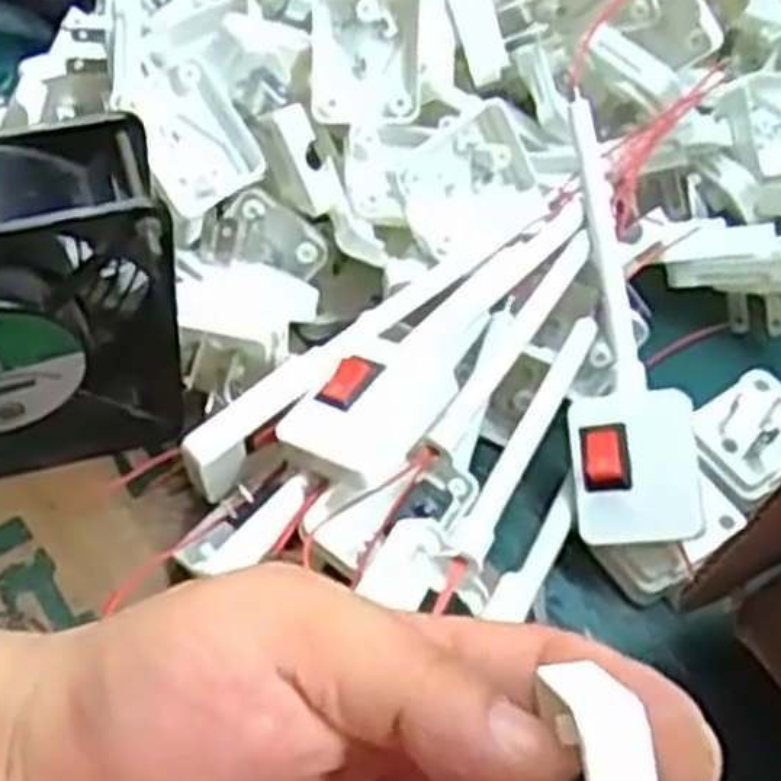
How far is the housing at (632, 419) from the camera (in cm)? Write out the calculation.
Edge pixels: (586, 99), (638, 547)
Real size ≈ 15.0 cm
Apparent size = √((638 − 586)² + (547 − 99)²) = 451 px
Focal length ≈ 1140 px
Distance = focal length × real size / apparent size = 1140 × 15.0 / 451 = 37.9 cm
